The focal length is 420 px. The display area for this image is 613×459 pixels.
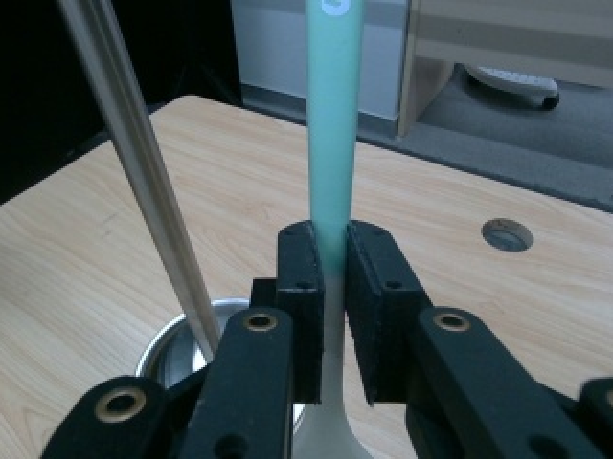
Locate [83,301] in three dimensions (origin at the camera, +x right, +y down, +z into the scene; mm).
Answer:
(-220, 71, 403)

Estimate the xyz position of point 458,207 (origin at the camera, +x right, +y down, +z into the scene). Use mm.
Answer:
(170, -25, 471)

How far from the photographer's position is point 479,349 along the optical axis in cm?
6.3

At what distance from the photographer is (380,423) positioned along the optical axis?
30.6cm

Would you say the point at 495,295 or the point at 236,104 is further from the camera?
the point at 236,104

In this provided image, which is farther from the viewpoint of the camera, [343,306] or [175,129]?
[175,129]

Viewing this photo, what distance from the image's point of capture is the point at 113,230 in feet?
1.550

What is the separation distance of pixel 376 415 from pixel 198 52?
5.070ft

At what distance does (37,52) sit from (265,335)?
5.555 ft

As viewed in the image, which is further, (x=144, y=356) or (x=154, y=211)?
(x=144, y=356)

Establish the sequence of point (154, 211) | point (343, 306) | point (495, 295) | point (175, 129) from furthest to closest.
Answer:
point (175, 129) → point (495, 295) → point (154, 211) → point (343, 306)

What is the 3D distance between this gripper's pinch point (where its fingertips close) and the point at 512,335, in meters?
0.304

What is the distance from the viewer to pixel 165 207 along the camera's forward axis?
0.210 meters

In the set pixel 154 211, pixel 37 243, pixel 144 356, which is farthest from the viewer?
pixel 37 243

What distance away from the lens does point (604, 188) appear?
4.592ft

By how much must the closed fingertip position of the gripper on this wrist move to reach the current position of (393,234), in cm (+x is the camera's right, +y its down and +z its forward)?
(8.7, -0.1, 33.5)

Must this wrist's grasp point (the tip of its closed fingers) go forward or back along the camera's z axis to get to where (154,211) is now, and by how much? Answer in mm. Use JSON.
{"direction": "forward", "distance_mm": 96}

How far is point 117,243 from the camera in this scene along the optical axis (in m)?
0.457

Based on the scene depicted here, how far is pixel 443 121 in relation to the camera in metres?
1.757

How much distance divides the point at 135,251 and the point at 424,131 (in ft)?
4.888

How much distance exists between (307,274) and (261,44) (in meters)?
1.875

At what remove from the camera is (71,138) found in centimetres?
157.2

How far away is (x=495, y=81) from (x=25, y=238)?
184.6 centimetres

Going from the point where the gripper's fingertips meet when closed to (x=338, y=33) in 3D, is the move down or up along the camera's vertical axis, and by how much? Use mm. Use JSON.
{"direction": "up", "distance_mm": 43}

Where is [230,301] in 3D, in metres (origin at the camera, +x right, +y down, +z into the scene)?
(-0.071, 0.067, 0.389)

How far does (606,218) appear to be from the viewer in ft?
1.459

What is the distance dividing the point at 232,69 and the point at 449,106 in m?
0.944
